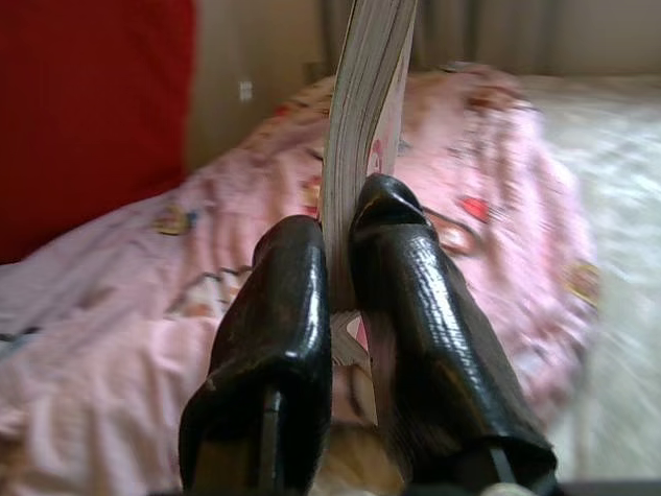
> Would pixel [118, 462] be farther from the viewpoint than pixel [83, 288]?
A: Yes B: No
B
> Give the 3D distance separating pixel [475, 194] and pixel [118, 462].
A: 34.1 cm B: 10.5 cm C: 18.9 cm D: 61.7 cm
D
> Could you check if pixel [475, 194] is closer to the camera than 40 cm?
A: No B: Yes
A
> Could you estimate how far pixel [510, 479] is from the camera?
A: 4.3 cm B: 6.1 cm
B
